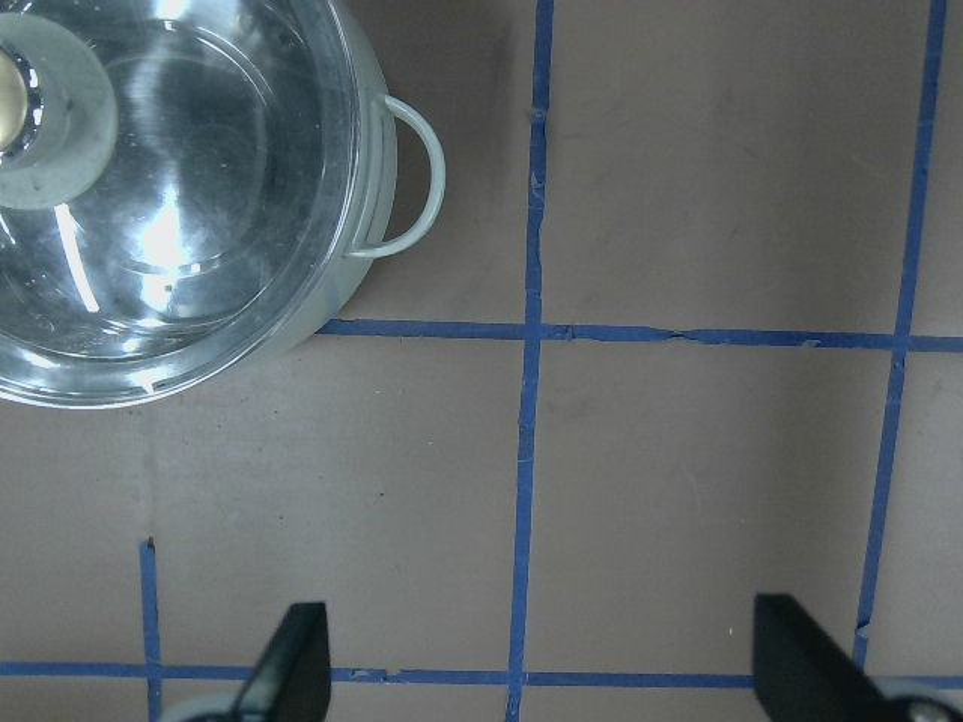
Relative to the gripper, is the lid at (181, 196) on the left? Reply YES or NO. YES
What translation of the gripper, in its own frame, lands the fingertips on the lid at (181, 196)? left 0.167 m, up 0.119 m, forward 0.209 m
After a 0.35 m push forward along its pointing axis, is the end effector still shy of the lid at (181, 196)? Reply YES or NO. NO
